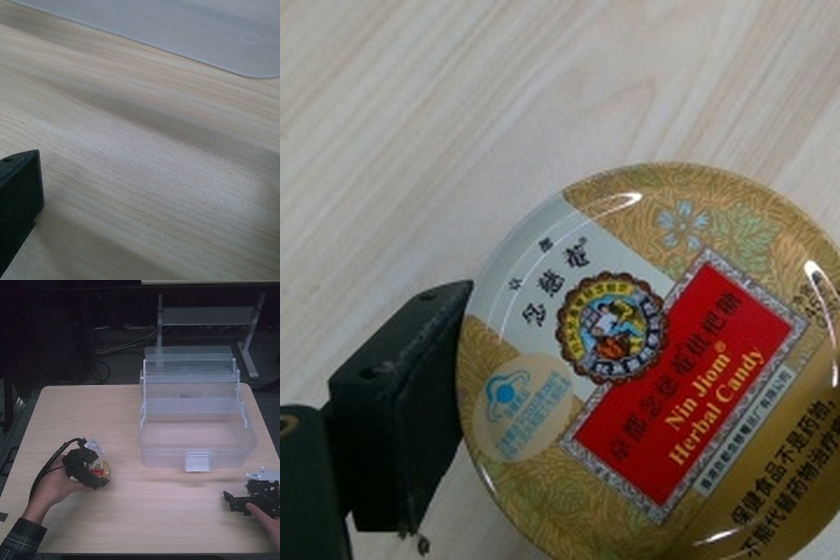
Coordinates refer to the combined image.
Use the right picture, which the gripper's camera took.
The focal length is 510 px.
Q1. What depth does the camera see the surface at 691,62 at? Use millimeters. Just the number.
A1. 154

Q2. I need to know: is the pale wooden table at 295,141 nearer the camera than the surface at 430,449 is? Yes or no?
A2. No

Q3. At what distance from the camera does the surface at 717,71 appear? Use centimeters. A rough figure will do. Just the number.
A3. 15

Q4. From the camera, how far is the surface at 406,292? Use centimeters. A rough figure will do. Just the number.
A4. 15

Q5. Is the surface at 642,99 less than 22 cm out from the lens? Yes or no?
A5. Yes

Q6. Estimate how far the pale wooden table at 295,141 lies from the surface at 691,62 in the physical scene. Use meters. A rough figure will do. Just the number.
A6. 0.12

